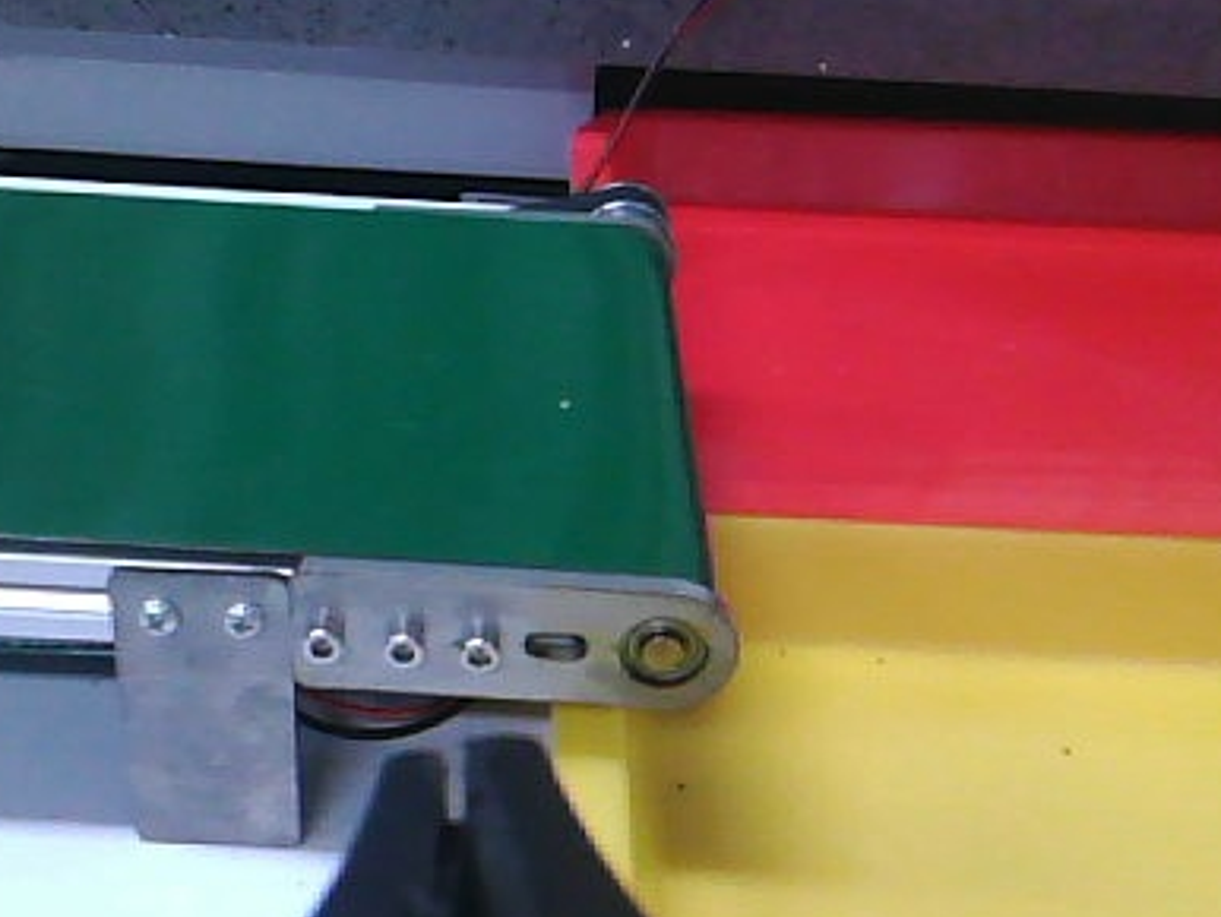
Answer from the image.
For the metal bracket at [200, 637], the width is 0.033 meters.
